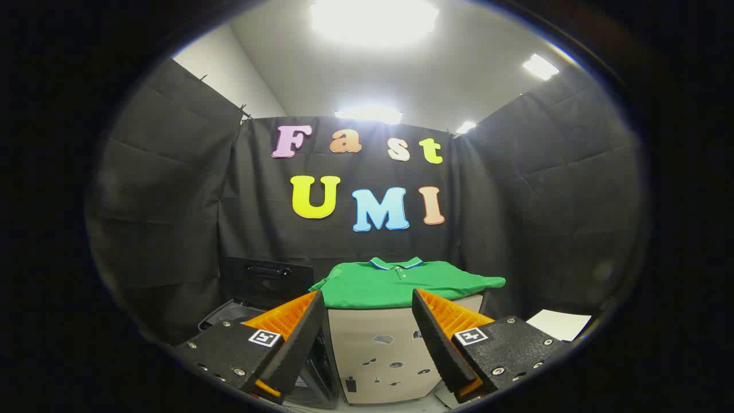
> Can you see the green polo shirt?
Yes
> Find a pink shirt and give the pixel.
Not in view
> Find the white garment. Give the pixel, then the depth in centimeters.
Not found
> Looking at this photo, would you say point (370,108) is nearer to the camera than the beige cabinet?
No
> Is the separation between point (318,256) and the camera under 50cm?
No
